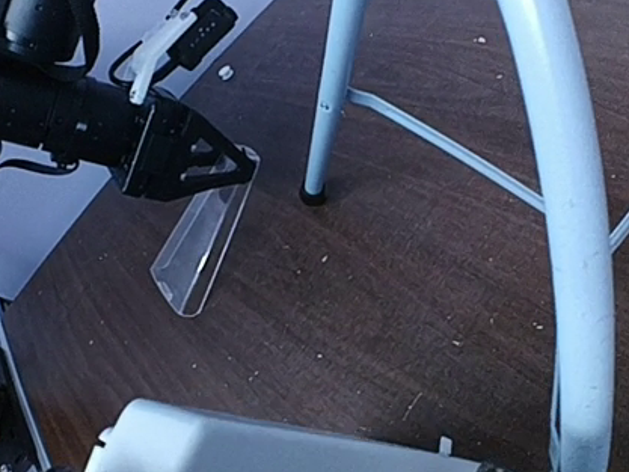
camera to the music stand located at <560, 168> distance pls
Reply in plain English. Depth: 8.9 cm.
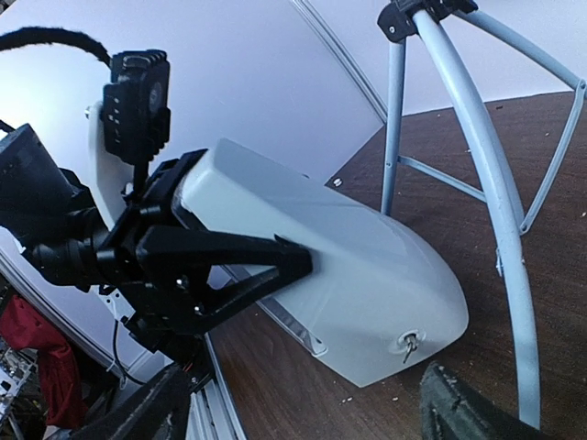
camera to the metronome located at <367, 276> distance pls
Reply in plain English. Depth: 16.0 cm.
